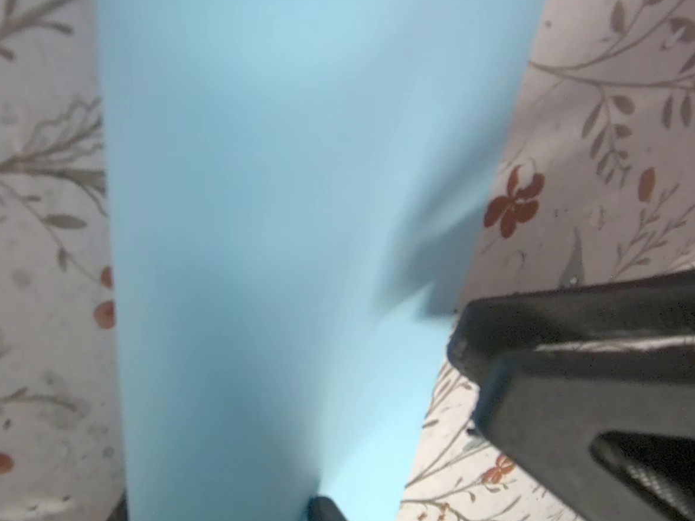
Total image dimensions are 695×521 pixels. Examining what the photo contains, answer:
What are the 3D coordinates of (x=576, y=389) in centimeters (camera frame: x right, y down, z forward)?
(3.4, 1.9, 7.3)

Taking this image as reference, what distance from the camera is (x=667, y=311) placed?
0.097m

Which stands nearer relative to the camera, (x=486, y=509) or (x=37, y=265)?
(x=37, y=265)

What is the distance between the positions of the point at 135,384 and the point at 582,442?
0.078 metres

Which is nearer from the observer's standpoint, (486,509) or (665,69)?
(665,69)

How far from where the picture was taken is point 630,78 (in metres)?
0.121

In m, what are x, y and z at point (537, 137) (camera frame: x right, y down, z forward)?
(0.041, -0.026, 0.111)

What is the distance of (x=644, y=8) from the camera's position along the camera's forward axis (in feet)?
0.376

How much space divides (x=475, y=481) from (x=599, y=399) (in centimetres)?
9.9

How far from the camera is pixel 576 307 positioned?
95mm

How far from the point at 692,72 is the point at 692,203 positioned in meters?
0.041

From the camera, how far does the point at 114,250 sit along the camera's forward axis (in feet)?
0.202

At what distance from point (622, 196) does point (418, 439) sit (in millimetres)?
84

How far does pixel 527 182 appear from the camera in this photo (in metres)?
0.114

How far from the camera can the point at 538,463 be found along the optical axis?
7.8 centimetres

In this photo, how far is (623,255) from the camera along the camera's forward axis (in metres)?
0.149

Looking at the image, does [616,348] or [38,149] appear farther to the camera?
[616,348]

